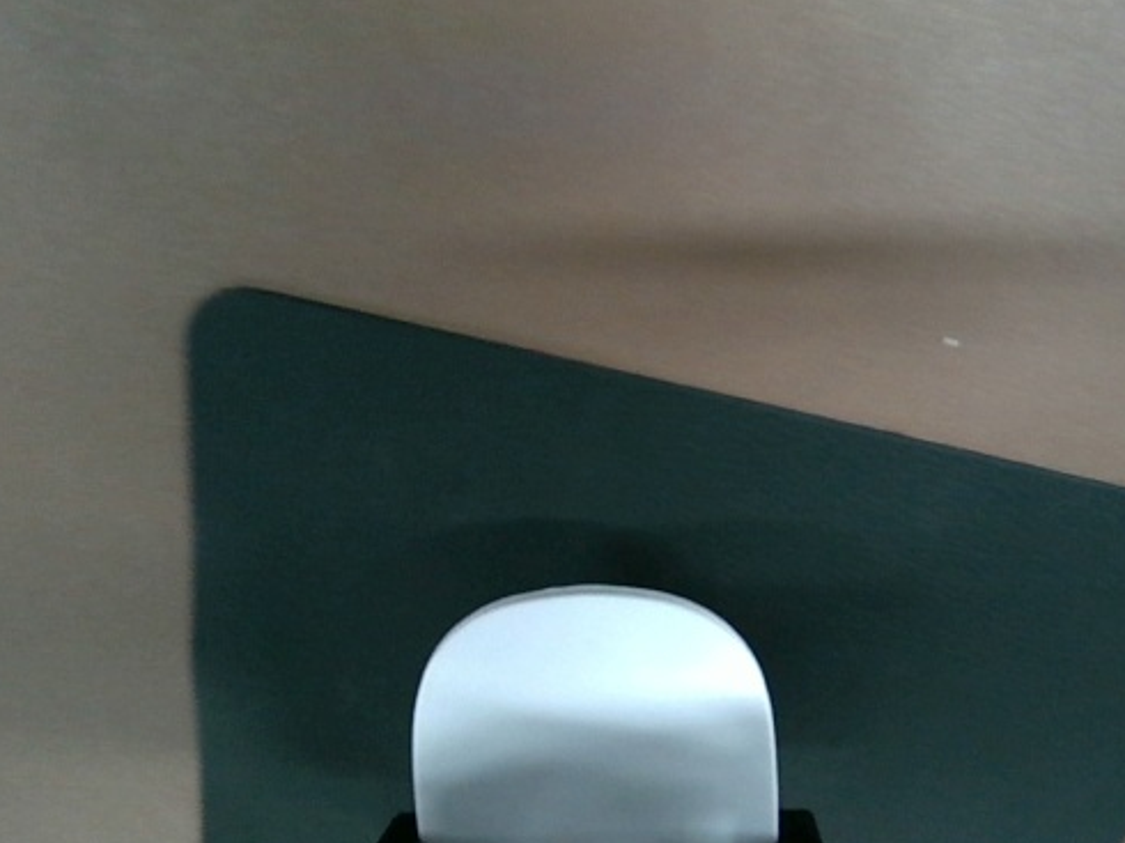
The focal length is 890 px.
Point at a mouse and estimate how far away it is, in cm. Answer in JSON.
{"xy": [595, 733], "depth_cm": 14.0}
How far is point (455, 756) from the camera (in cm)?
14.2
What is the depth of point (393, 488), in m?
0.159
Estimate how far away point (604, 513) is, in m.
0.162
